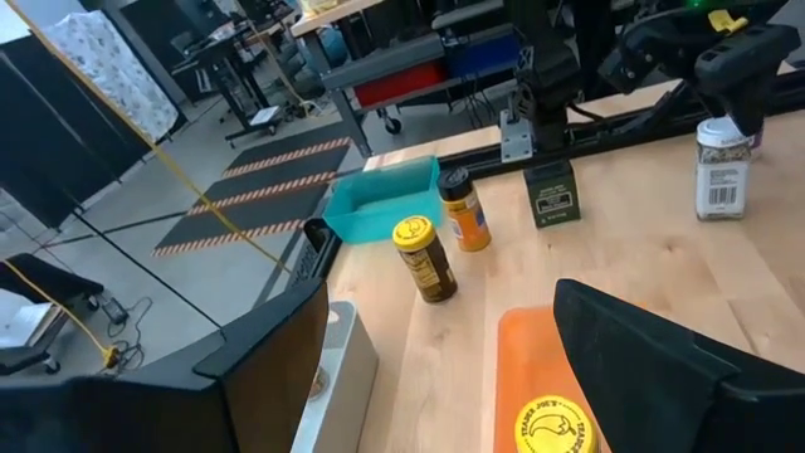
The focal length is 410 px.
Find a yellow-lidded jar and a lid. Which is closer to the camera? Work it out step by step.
Yellow-lidded jar: at (415, 237), depth ≈ 45.9 cm
Lid: at (454, 178), depth ≈ 51.5 cm
Depths: 45.9 < 51.5
Answer: yellow-lidded jar
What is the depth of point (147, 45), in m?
5.064
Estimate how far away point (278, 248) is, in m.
2.417
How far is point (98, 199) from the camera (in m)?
4.690
